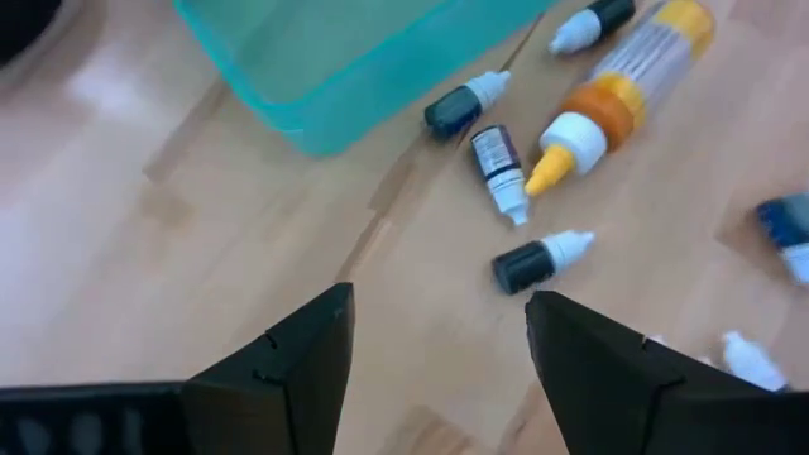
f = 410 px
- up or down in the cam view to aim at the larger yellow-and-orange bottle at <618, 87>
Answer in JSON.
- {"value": "up"}
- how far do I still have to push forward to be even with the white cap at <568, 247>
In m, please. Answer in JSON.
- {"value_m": 0.074}
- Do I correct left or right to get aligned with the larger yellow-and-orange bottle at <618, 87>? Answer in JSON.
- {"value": "right"}
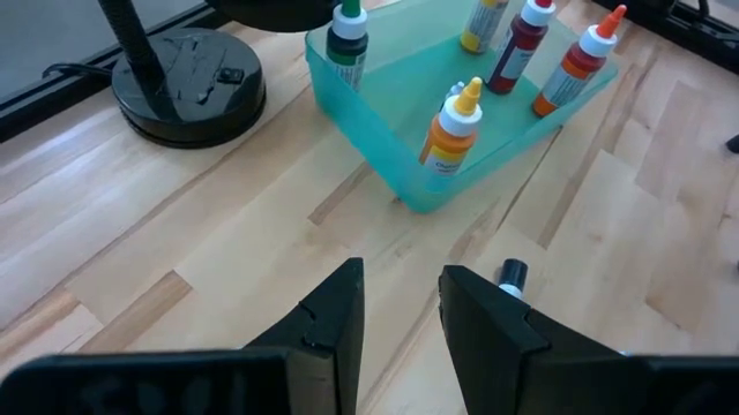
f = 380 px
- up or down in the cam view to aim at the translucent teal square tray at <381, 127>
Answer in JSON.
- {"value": "up"}
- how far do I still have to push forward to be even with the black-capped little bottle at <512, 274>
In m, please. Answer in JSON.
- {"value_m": 0.160}
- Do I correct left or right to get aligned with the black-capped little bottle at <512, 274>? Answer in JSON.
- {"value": "right"}
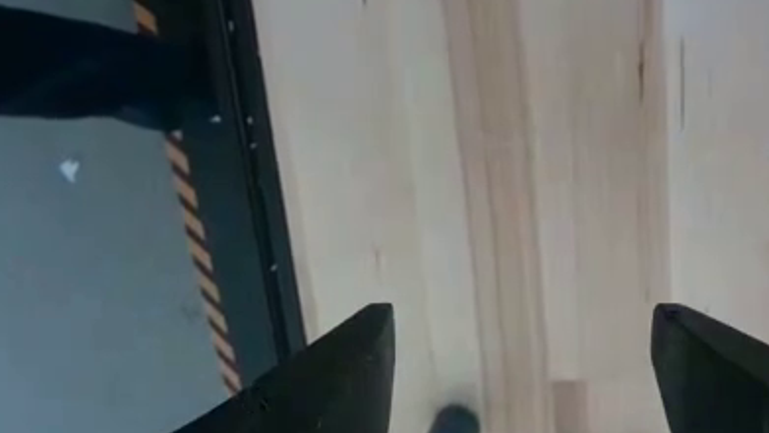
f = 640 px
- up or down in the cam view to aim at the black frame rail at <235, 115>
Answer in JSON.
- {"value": "up"}
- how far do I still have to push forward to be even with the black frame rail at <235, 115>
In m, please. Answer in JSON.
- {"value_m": 0.142}
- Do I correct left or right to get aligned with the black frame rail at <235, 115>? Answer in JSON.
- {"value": "left"}
